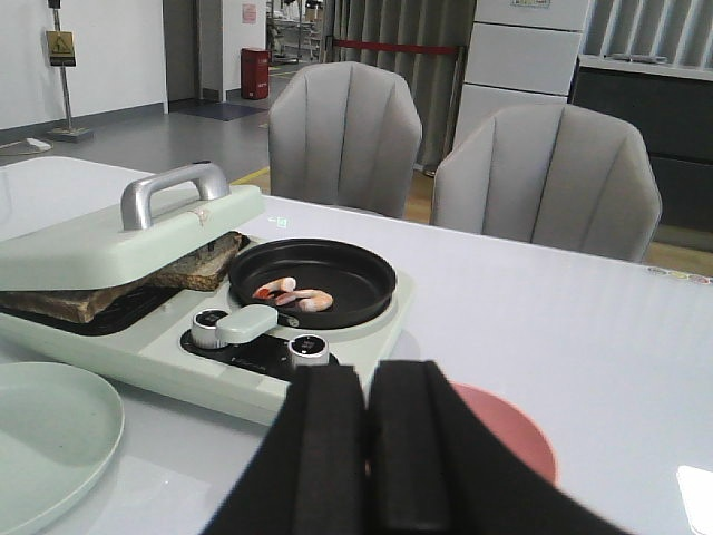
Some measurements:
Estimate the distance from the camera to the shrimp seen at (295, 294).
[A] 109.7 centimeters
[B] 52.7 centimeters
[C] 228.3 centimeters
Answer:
B
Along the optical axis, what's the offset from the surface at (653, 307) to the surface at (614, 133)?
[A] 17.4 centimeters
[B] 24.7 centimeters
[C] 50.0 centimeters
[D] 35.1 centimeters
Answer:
C
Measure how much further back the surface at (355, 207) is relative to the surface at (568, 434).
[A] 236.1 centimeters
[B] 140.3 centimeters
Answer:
B
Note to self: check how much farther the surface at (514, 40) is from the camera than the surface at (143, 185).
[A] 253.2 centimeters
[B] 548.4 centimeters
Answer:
A
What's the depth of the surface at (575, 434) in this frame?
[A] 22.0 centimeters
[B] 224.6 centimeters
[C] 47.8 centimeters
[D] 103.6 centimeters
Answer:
C
